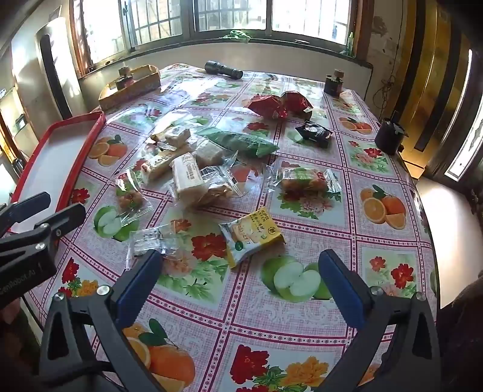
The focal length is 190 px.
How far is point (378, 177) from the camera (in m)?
0.255
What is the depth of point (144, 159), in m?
0.285
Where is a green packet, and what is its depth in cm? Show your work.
Location: (252, 146)
Endpoints: (234, 151), (239, 132)
Size in pixels = sqrt((239 - 234)**2 + (151 - 132)**2) = 20 px
Actual size ~ 3.0 cm
Distance from the camera = focal length * actual size / size in pixels = 190 * 3.0 / 20 = 28.5 cm
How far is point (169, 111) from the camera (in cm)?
38.1
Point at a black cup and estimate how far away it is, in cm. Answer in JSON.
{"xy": [389, 136], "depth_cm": 26.3}
